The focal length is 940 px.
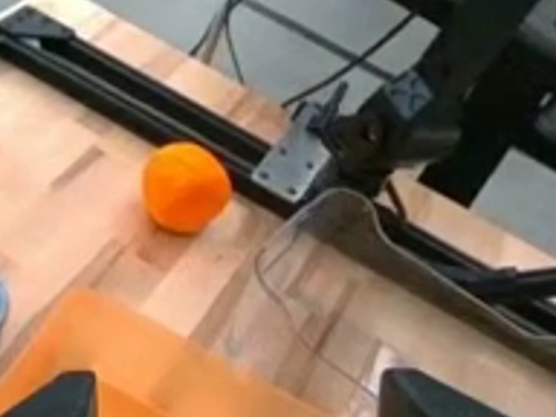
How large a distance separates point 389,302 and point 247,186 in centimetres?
17.0

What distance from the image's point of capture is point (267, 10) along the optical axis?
313.7 cm

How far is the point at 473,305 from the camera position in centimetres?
88.4

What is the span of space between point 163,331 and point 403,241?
1.165 feet

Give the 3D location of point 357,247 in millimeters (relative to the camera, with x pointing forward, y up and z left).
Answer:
(887, -37, -71)

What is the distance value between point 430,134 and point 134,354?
32.7 cm

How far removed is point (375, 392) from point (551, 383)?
7.59 inches

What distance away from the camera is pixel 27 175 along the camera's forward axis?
79.6 centimetres

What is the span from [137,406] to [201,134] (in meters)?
0.347

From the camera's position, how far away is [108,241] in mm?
773

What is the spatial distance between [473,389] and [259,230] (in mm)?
231

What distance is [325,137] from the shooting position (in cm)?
93.9

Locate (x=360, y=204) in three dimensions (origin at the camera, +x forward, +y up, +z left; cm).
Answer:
(88.5, 0.3, -7.3)

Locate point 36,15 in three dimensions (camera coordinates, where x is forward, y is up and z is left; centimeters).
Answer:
(95.4, 19.9, 25.1)

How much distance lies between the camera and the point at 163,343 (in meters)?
0.638

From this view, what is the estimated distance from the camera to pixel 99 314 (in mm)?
635

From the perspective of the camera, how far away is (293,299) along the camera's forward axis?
2.666 feet

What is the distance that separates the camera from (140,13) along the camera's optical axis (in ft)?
9.338
